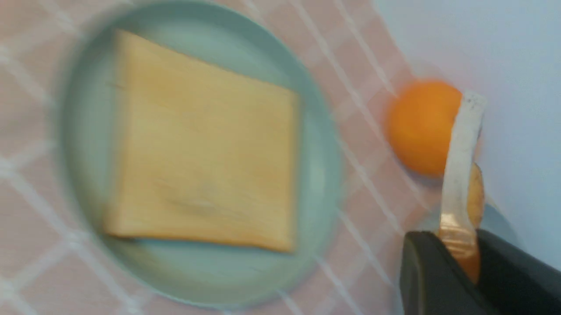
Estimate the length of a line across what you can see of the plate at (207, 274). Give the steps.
Physical span ≈ 18.1 cm
Edges: (68, 195), (329, 115)
Span in pixels = √((329 - 68)² + (195 - 115)²) = 273 px
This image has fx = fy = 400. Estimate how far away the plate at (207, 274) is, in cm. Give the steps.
Depth = focal length · physical span / span in pixels = 400 · 18.1 / 273 = 26.5 cm
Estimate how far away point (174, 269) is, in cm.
24.6
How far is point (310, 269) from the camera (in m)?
0.301
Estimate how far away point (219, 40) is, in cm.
28.2
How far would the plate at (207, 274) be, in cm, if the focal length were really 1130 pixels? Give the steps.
Depth = focal length · physical span / span in pixels = 1130 · 18.1 / 273 = 74.9 cm
